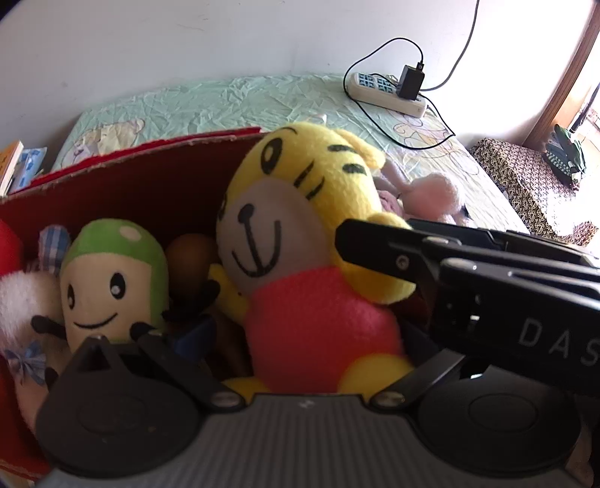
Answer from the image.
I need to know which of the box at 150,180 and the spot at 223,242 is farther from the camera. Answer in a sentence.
Between the spot at 223,242 and the box at 150,180, the one that lies farther from the camera is the box at 150,180.
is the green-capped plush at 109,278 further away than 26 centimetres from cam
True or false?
false
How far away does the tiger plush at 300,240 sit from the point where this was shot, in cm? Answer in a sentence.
The tiger plush at 300,240 sits 12.3 centimetres from the camera.
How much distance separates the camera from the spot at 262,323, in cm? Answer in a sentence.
The z-distance from the camera to the spot at 262,323 is 12.8 centimetres.
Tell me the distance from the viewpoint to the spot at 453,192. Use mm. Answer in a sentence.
From the viewpoint of this photo, the spot at 453,192 is 271 millimetres away.
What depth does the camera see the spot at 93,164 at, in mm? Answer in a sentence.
Measured from the camera, the spot at 93,164 is 141 millimetres away.
